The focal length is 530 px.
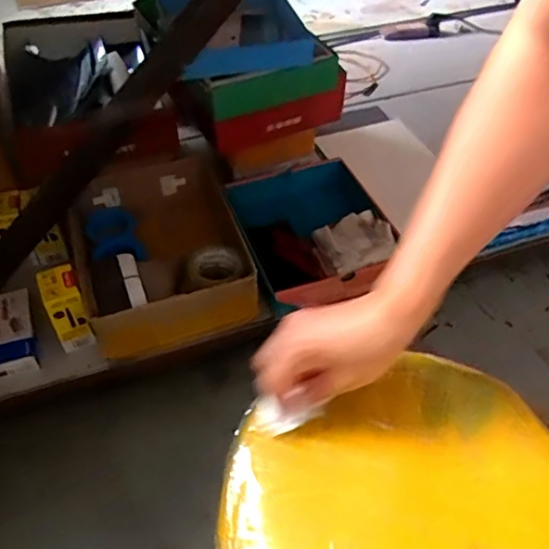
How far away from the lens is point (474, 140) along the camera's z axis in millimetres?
375

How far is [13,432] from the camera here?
835 mm

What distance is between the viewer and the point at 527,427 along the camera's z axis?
0.45 meters

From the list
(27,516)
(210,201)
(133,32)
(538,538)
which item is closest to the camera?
(538,538)

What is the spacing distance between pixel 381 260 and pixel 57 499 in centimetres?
63.7

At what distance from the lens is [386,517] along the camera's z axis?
39.8 cm

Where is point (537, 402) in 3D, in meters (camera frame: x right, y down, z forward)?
(0.483, 0.234, 0.983)

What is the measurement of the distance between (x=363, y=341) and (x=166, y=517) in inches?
22.10

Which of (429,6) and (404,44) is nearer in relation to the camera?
(404,44)

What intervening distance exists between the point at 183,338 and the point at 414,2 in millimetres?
1694

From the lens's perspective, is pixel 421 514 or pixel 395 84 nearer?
pixel 421 514

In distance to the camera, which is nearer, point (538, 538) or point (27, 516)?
point (538, 538)

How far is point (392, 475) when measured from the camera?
420 millimetres

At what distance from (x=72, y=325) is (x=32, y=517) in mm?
285

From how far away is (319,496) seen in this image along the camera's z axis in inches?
15.92

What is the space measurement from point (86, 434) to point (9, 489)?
0.13 meters

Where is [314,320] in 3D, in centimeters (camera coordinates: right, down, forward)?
(3.1, 3.6, 41.6)

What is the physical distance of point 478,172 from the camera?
0.38 meters

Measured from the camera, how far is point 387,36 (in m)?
1.61

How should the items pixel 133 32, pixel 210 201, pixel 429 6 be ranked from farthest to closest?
1. pixel 429 6
2. pixel 133 32
3. pixel 210 201

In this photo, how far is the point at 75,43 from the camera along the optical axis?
3.976ft

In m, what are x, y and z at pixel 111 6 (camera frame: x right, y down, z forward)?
(-0.619, -1.020, 2.032)

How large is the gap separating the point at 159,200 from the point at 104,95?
0.22m
